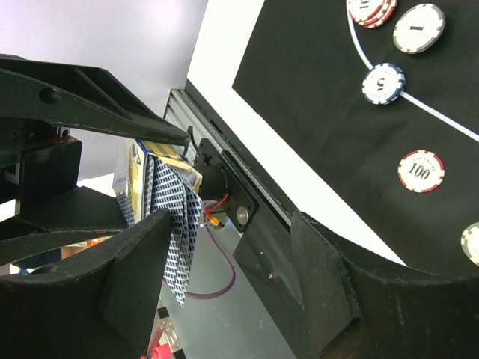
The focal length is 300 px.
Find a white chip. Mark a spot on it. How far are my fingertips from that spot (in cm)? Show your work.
Where the fingertips would meet: at (232, 215), depth ~ 14.9 cm
White chip: at (421, 172), depth ~ 27.5 cm
Forward = object depth - fingertip depth = 27.5 - 14.9 = 12.6 cm
Right of the fingertips ~ 17.6 cm
Down from the fingertips ~ -2.4 cm
Distance = sqrt(forward**2 + right**2 + down**2) = sqrt(12.6**2 + 17.6**2 + (-2.4)**2) = 21.8 cm
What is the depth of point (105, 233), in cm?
19.3
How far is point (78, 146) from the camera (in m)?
0.218
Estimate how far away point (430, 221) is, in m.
0.274
